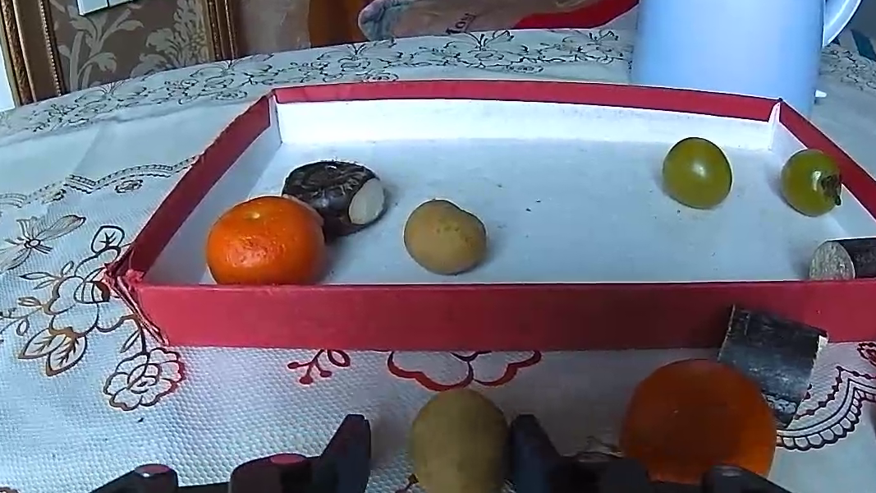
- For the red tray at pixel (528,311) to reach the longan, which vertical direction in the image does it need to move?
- up
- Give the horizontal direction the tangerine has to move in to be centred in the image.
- right
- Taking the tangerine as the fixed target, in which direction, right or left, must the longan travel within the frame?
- left
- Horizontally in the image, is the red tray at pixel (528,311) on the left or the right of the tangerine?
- right
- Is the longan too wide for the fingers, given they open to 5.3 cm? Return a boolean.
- false
